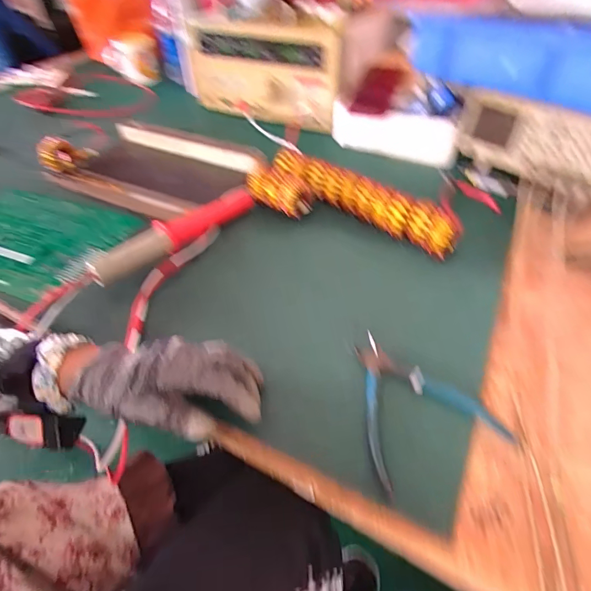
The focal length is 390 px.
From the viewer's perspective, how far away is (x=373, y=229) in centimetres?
53.3

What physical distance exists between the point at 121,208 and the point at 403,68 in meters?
0.54

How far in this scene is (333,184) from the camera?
1.798 ft

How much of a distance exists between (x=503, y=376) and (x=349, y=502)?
194 millimetres

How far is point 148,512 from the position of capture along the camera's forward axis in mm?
396

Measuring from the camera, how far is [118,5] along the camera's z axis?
0.93 metres

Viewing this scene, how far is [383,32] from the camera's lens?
2.349 feet

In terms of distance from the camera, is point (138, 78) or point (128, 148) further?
point (138, 78)

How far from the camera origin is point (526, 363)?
0.39 m

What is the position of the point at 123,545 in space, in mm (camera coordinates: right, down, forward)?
(-170, 247, 385)

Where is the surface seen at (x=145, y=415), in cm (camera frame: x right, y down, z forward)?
(-11.6, 9.4, 30.4)

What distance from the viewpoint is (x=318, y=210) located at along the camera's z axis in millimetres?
565

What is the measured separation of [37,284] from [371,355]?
403 millimetres

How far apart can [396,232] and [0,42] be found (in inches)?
45.06

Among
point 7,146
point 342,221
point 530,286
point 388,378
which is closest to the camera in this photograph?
point 388,378

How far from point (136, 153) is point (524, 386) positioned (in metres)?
0.70

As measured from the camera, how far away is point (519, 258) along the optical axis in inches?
18.22

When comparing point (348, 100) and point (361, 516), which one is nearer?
point (361, 516)

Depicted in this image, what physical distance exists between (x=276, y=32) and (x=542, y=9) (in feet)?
1.55

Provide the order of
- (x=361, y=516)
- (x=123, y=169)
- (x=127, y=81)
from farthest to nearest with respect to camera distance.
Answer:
(x=127, y=81) > (x=123, y=169) > (x=361, y=516)

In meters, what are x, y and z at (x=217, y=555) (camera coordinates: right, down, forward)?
(-0.067, 0.222, 0.334)

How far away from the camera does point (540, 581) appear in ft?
0.89

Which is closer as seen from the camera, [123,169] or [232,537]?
[232,537]
